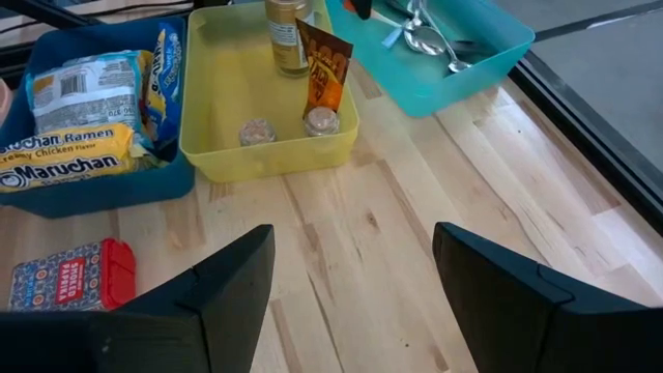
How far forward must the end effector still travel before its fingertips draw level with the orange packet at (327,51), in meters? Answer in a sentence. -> Only counting the approach direction, the orange packet at (327,51) is forward of the fingertip plane by 0.279m.
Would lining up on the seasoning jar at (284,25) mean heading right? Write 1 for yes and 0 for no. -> 0
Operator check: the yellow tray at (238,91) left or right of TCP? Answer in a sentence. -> Compared with the jaws, the yellow tray at (238,91) is off to the left.
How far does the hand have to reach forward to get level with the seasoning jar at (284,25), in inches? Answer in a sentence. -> Counting only the direction the gripper points, the seasoning jar at (284,25) is ahead of the jaw tips by 13.8in.
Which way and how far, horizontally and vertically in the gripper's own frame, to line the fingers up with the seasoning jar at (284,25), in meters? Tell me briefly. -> Move 0.066m to the left and 0.092m up.
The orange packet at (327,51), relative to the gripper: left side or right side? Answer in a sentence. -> With the gripper as reference, the orange packet at (327,51) sits to the left.
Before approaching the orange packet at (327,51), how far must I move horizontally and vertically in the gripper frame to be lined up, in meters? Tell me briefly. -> Go 0.013m to the left and 0.061m up.
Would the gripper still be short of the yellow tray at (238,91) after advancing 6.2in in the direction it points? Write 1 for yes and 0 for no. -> 1
